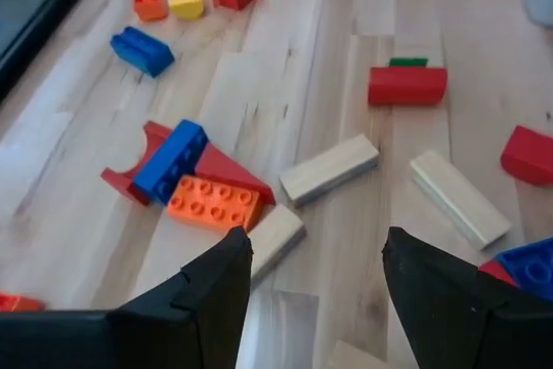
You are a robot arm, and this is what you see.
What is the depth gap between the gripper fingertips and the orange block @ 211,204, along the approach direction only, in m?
The orange block @ 211,204: 0.124 m.

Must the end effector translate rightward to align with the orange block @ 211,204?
No

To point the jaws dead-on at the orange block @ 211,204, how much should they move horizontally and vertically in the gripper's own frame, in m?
It's 0.064 m left and 0.038 m down.

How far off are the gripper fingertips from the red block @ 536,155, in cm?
It's 20.5 cm.

